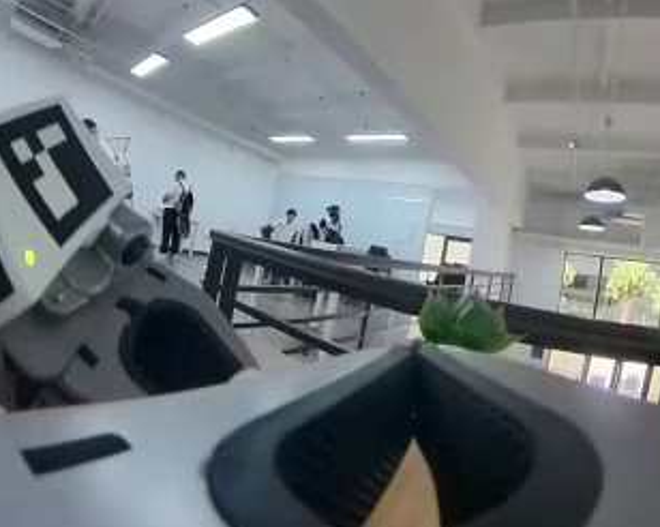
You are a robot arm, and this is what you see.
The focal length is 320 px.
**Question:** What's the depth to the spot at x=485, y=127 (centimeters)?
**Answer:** 322.0 cm

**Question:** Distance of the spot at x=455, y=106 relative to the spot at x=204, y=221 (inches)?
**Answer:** 213.3 in

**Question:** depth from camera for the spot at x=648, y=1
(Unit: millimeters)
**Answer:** 1354 mm

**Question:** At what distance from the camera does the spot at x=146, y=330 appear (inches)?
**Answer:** 6.5 in

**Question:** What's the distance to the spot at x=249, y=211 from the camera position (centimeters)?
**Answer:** 697.5 cm

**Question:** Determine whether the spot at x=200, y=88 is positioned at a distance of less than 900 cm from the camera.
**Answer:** Yes

